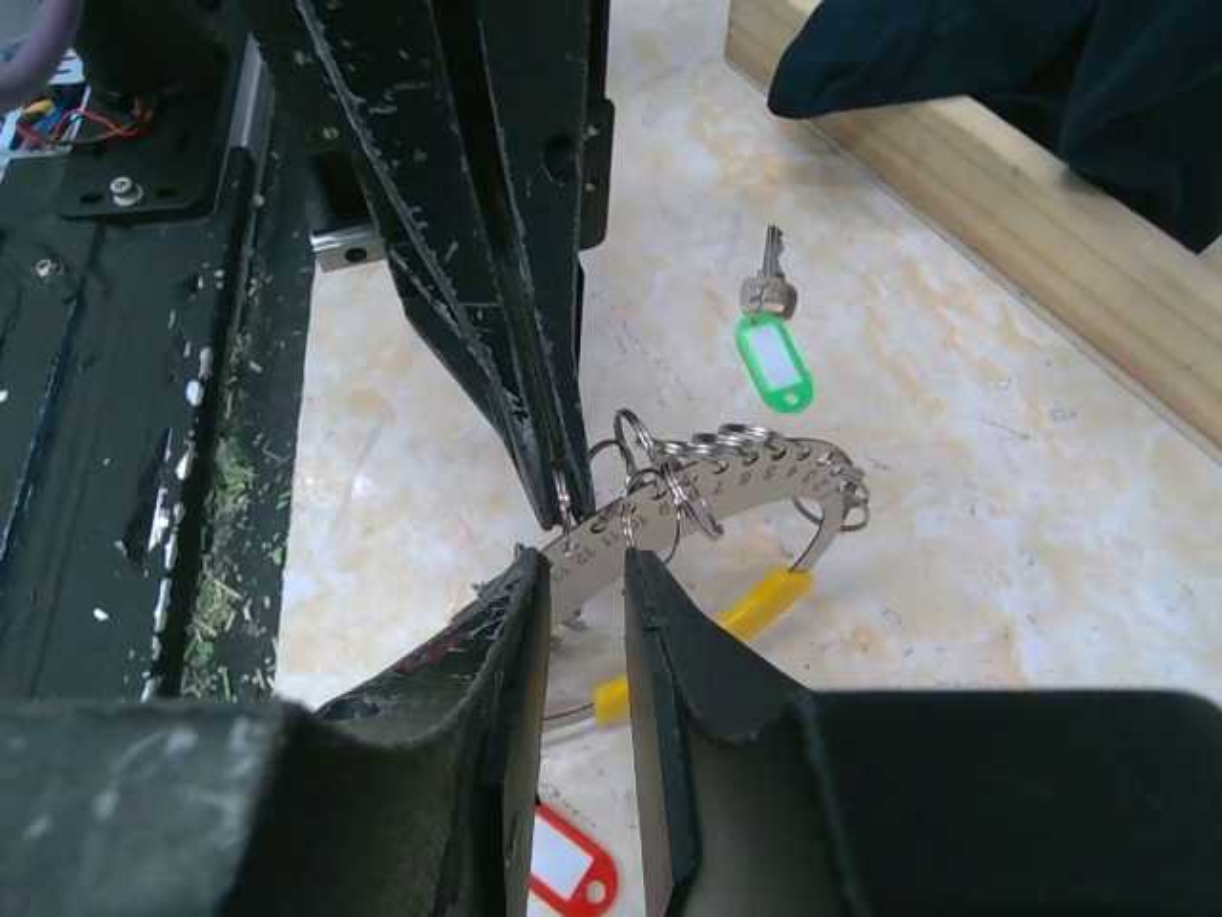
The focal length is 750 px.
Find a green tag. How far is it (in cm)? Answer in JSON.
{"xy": [783, 381], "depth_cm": 30.9}
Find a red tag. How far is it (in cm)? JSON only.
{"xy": [575, 877], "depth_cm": 23.1}
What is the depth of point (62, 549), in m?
0.280
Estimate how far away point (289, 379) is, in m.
0.334
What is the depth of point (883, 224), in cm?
34.6
